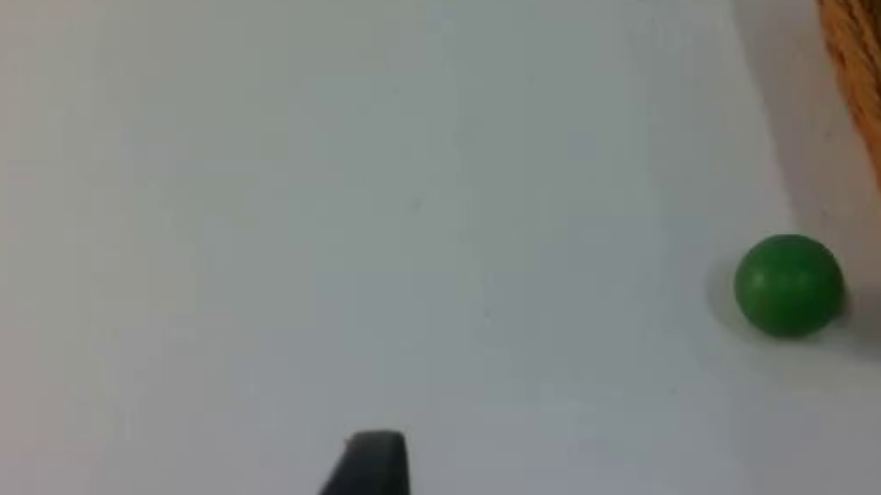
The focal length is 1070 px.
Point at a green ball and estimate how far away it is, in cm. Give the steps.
Pixel: (789, 287)
Edges: (759, 241), (818, 330)
Size in pixels = √((818 - 759)² + (330 - 241)²) = 107 px
Real size ≈ 4.4 cm
Distance = focal length × real size / size in pixels = 1070 × 4.4 / 107 = 44.0 cm
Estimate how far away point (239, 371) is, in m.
0.45
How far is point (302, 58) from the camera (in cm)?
58.5
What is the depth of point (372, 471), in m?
0.13
